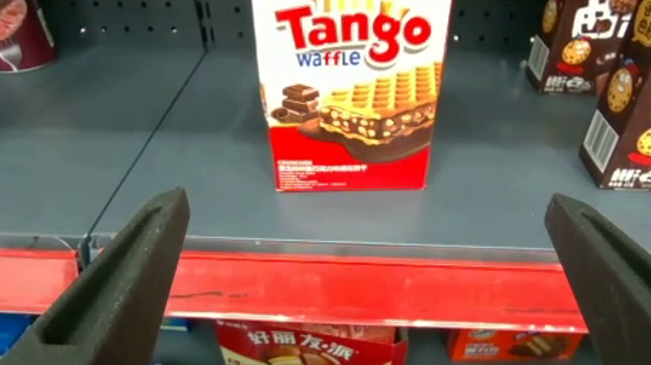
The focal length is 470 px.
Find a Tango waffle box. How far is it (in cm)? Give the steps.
Position in the image: (350, 17)
Edge pixels: (260, 76), (440, 76)
Size in the image = 440 − 260 = 180 px
Actual size ≈ 9.4 cm
Depth = focal length × actual size ÷ size in the image = 470 × 9.4 ÷ 180 = 24.5 cm
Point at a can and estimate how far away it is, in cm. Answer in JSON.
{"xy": [2, 14], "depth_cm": 39.1}
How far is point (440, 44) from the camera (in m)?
0.230
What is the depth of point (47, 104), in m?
0.376
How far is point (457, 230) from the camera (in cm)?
25.9
